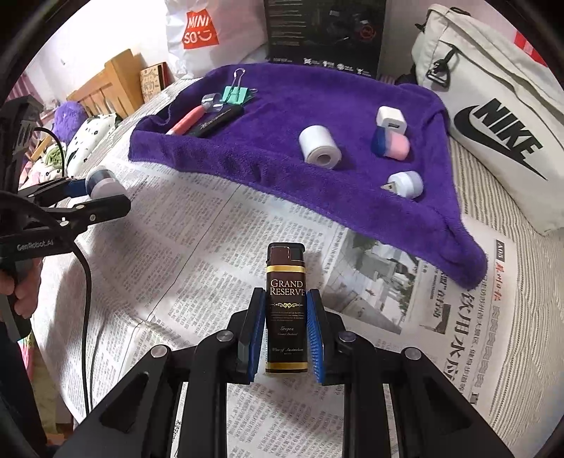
[INFO] depth to the spot at pixel (230,330) (centimetres): 8
[INFO] camera-nearest of the spot at pixel (247,340) and the spot at pixel (138,234): spot at pixel (247,340)
[INFO] the spot at pixel (443,311) distance from viewpoint (centimetres): 12
[INFO] the spot at pixel (165,142) ↔ the spot at pixel (230,330) distance (centimetres): 19
[INFO] camera depth of the spot at pixel (252,173) (centimetres): 16
